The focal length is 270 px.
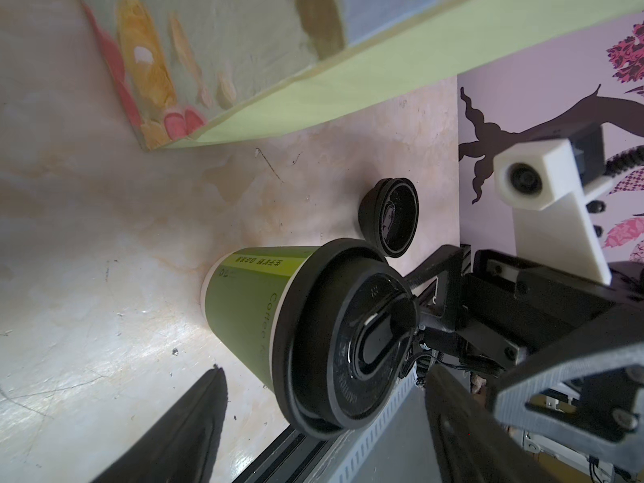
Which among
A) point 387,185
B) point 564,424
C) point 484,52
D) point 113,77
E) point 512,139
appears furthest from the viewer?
point 512,139

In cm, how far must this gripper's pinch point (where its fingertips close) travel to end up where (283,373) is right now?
2.5

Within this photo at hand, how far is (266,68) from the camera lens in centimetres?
7.3

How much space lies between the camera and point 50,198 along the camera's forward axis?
0.132 metres

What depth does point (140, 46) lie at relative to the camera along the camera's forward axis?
113mm

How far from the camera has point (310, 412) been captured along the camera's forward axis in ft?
0.399

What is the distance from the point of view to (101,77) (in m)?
0.141

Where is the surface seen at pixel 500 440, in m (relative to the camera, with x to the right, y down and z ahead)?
(0.041, 0.043, 0.064)

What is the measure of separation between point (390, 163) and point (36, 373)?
369mm

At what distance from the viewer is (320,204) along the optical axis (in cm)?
27.3

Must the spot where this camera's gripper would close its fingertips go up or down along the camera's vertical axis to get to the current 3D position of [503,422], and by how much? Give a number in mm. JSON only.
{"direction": "down", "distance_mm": 25}

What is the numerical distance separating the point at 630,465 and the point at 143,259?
262 mm

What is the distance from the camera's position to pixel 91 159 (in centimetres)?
14.2

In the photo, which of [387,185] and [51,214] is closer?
[51,214]

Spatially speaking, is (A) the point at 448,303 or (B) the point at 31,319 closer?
(B) the point at 31,319

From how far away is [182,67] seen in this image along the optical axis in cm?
9.9

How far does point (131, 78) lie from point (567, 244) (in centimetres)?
25.3

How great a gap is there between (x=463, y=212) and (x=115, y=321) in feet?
2.370

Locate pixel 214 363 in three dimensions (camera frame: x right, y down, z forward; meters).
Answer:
(-0.079, 0.083, 0.202)

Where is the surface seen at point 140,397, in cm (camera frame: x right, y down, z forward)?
(-11.0, 8.8, 16.9)

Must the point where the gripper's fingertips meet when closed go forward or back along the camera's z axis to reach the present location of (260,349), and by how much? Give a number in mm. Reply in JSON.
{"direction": "forward", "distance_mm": 32}

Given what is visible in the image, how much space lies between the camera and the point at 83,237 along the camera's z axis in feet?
0.467

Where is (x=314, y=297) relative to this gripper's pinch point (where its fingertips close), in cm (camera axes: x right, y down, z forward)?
(-0.3, -2.4, 2.6)

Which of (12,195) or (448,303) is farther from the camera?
(448,303)

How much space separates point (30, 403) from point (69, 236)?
77 mm

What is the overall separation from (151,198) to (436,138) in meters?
0.480

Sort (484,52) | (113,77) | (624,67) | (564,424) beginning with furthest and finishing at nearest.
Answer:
(624,67)
(113,77)
(564,424)
(484,52)
